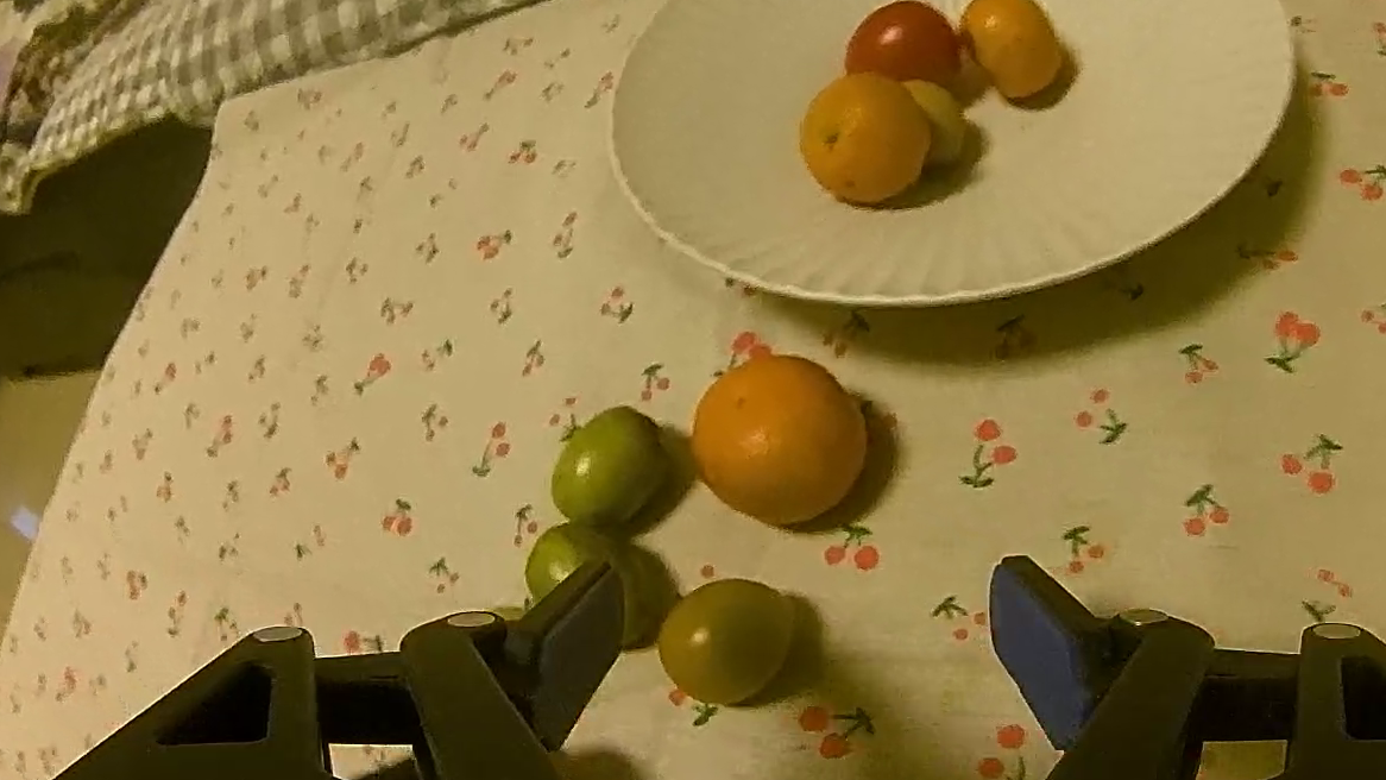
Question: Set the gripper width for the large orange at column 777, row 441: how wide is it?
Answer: I'd say 4.2 cm.

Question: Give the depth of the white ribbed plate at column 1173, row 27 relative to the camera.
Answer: Its depth is about 24.6 cm.

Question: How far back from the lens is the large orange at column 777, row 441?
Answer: I'd say 20.3 cm.

